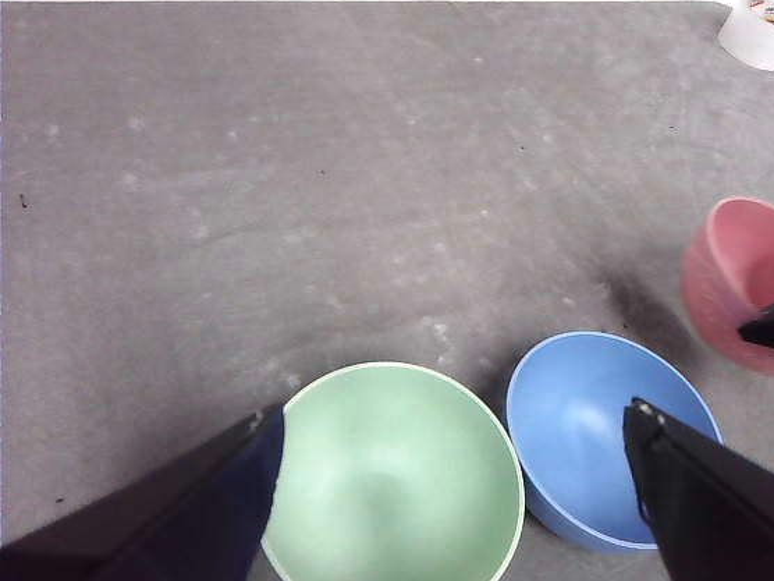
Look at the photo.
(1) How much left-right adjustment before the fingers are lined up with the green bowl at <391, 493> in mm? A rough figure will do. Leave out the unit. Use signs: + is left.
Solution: 42
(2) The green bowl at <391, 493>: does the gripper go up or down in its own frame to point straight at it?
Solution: down
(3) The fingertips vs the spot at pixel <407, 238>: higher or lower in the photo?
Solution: lower
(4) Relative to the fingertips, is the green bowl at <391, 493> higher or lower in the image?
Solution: lower
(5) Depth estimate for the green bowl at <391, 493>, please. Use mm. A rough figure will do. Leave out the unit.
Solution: 419
